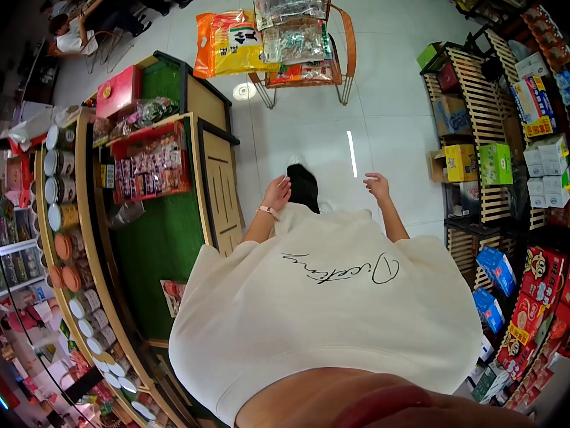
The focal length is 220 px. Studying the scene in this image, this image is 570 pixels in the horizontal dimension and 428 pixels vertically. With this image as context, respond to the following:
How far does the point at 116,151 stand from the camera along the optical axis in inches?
31.28

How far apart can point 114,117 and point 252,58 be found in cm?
81.8

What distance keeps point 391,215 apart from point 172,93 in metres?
1.16

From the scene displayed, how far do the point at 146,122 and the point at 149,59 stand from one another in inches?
18.49

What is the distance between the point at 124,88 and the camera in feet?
2.77

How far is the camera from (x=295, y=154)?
54.17 inches

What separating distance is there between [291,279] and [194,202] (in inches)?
29.55

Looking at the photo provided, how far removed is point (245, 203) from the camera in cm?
150.2

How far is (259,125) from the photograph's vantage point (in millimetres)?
1436

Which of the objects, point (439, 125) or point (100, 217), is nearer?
point (100, 217)

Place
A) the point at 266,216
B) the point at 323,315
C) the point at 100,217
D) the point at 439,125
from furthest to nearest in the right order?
1. the point at 439,125
2. the point at 100,217
3. the point at 266,216
4. the point at 323,315

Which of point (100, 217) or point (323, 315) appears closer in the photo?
point (323, 315)

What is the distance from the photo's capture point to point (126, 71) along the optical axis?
32.33 inches

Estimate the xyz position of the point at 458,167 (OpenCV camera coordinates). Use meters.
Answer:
(1.101, -0.298, 1.041)

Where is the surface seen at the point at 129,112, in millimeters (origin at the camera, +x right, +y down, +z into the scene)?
(-781, -513, 799)

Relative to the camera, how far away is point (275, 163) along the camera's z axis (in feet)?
4.65

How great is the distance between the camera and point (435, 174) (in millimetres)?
1275

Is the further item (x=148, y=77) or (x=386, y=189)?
(x=148, y=77)

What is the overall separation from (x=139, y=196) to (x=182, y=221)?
243 mm

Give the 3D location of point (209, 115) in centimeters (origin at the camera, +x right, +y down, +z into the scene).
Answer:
(-42.4, -55.4, 108.9)

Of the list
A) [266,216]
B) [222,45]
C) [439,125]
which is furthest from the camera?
[439,125]

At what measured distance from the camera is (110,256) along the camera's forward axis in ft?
2.95

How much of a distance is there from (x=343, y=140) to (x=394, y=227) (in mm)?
992
